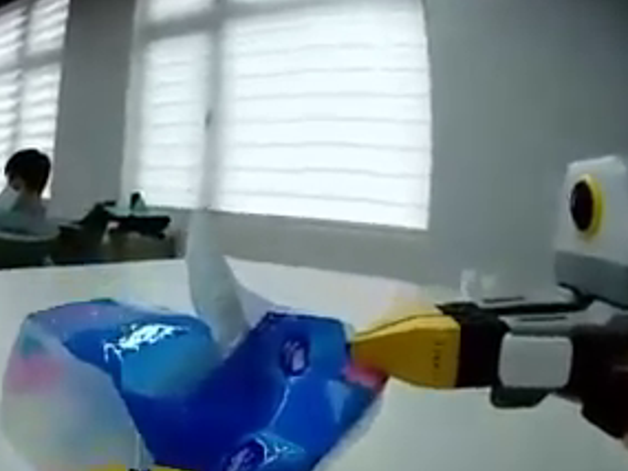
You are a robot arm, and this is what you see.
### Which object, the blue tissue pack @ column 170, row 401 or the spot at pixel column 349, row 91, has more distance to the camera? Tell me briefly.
The spot at pixel column 349, row 91 is deeper.

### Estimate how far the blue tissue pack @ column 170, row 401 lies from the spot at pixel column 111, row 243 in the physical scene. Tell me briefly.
My estimate is 2.11 metres.

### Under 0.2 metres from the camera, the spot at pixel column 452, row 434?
No.

